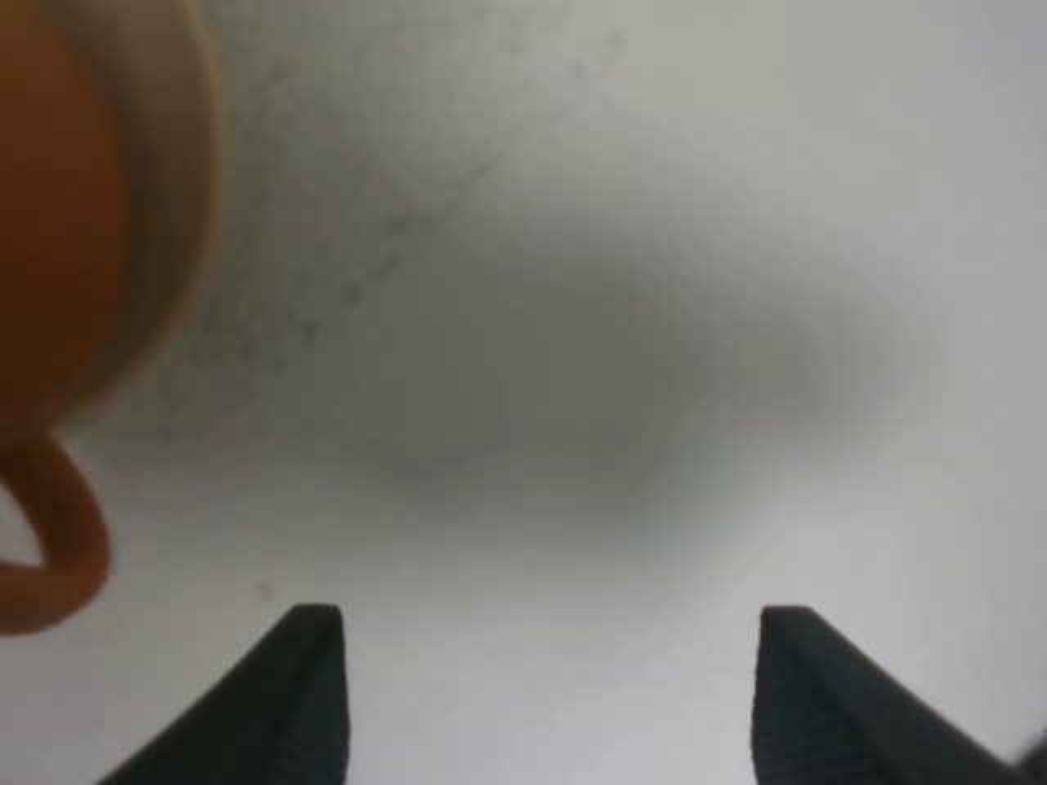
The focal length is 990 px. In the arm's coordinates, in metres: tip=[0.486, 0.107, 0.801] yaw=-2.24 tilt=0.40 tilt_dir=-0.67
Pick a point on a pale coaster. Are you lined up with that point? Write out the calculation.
Pale coaster: pixel (188, 229)
Going straight down, the gripper lands at: (547, 554)
Error right in the image ≈ -0.066 m
Error up in the image ≈ 0.061 m
Image right, in the arm's axes = (cos(yaw), sin(yaw)) = (cos(-2.24), sin(-2.24)) = (-0.620, -0.784)
Image up, in the arm's axes = (-sin(yaw), cos(yaw)) = (0.784, -0.620)
Move = error right × image right + error up × image up = -0.066 × (-0.620, -0.784) + 0.061 × (0.784, -0.620) = (0.089, 0.014) m
New position = tip + move = (0.486, 0.107) + (0.089, 0.014) = (0.575, 0.121) m
Distance to move = √(0.089² + 0.014²) = 0.090 m
Lined up (within 0.02 m)? 0.090 ≥ 0.02, so no
